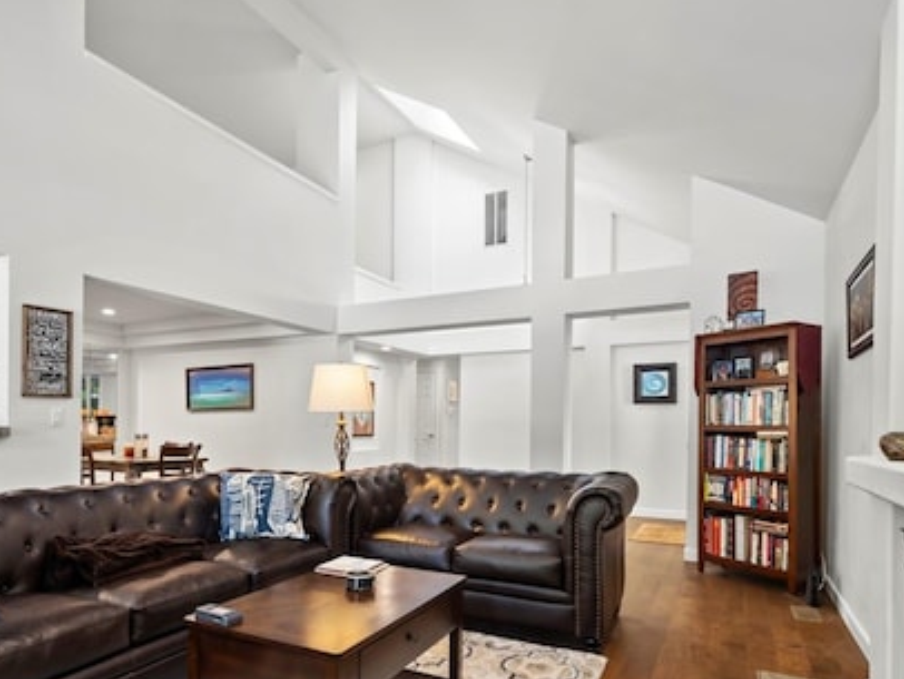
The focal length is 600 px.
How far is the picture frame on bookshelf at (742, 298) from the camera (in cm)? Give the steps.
Opposite edges: (734, 272), (734, 321)
True span ≈ 36.3 cm
Span in the image = 321 - 272 = 49 px
Distance = focal length × true span / span in the image = 600 × 36.3 / 49 = 444.5 cm
